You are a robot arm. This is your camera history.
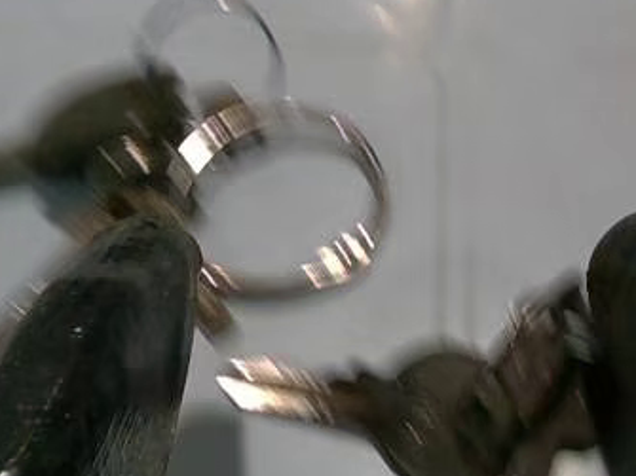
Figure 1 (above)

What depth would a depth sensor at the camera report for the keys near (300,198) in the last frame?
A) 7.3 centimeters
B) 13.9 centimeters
B
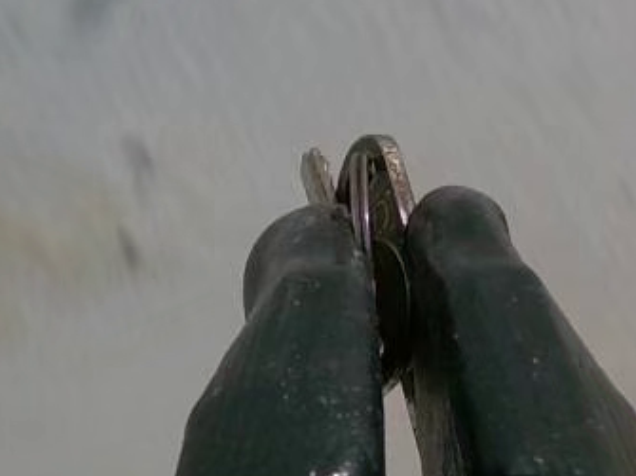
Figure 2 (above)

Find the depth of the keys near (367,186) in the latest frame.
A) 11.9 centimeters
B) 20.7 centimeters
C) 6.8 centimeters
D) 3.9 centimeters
A
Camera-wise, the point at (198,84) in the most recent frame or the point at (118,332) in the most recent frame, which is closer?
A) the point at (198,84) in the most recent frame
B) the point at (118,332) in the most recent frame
A
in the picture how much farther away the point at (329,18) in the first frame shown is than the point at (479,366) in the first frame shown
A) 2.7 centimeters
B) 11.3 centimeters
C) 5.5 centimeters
C
